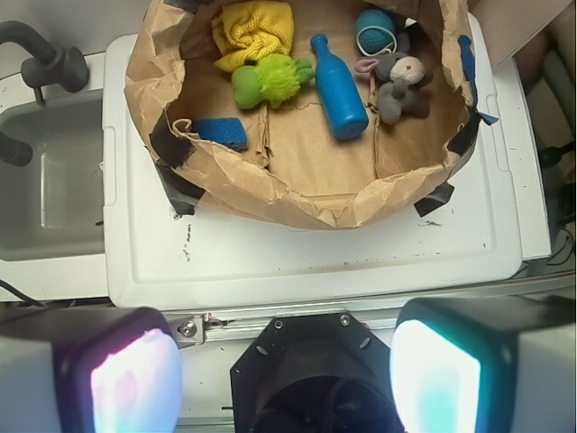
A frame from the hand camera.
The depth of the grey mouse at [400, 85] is 25.0 cm.
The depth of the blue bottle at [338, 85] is 26.2 cm.
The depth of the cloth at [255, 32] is 26.4 cm.
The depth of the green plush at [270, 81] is 25.9 cm.
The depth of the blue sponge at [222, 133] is 27.0 cm.
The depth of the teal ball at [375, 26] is 25.9 cm.
